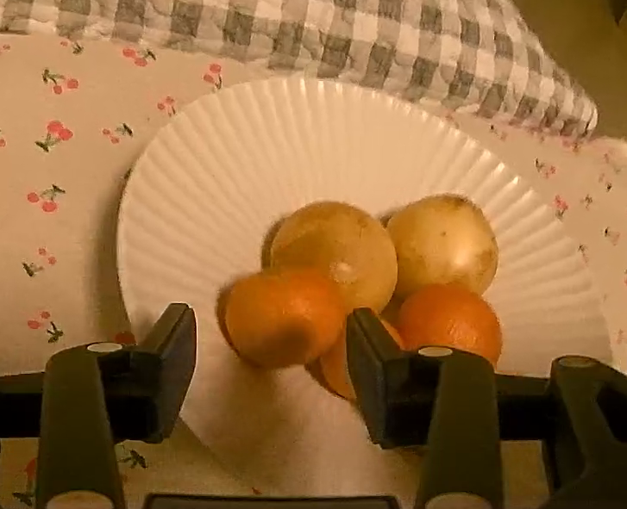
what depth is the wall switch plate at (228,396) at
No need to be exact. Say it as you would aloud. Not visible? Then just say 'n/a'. n/a
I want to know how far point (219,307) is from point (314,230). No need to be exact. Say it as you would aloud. five centimetres
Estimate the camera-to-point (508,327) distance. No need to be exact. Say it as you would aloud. twenty-eight centimetres
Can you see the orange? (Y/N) Y
